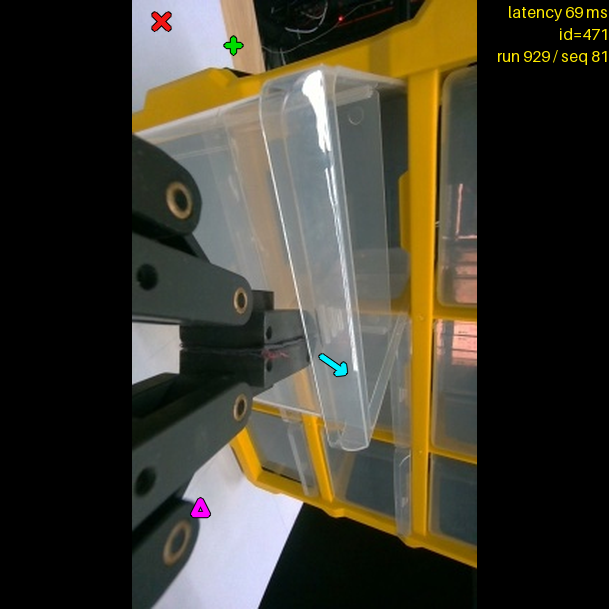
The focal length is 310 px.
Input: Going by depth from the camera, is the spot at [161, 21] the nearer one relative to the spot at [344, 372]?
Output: no
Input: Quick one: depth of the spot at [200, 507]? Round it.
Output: ~33cm
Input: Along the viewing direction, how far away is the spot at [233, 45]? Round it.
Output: ~34cm
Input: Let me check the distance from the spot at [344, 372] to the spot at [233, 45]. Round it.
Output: ~40cm
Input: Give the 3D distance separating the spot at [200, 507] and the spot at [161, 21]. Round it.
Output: ~45cm
